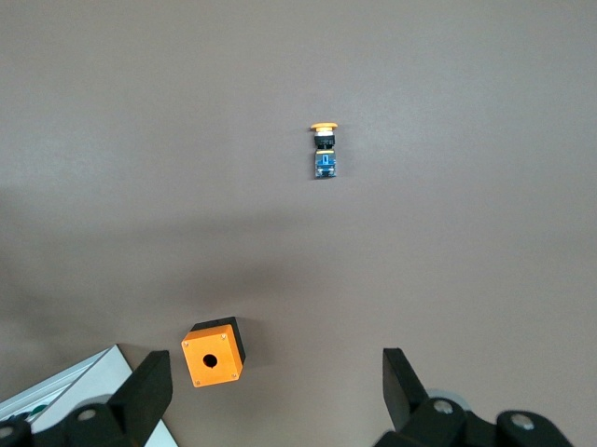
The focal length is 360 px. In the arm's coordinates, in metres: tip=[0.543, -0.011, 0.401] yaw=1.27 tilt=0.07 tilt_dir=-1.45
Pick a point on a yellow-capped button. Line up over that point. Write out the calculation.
Yellow-capped button: at (323, 153)
Spot straight below the gripper: (307, 225)
Gap right in the picture ~ 0.024 m
Gap up in the picture ~ 0.110 m
Picture right, in the arm's axes = (cos(yaw), sin(yaw)) = (cos(1.27), sin(1.27)) = (0.296, 0.955)
Picture up, in the arm's axes = (-sin(yaw), cos(yaw)) = (-0.955, 0.296)
Move = gap right * picture right + gap up * picture up = 0.024 * (0.296, 0.955) + 0.110 * (-0.955, 0.296) = (-0.098, 0.055) m
Target = tip + move = (0.543, -0.011) + (-0.098, 0.055) = (0.445, 0.044) m
Length of the move = sqrt((-0.098)**2 + 0.055**2) = 0.112 m
Lined up before the move (within 0.02 m)? 0.112 >= 0.02, so no
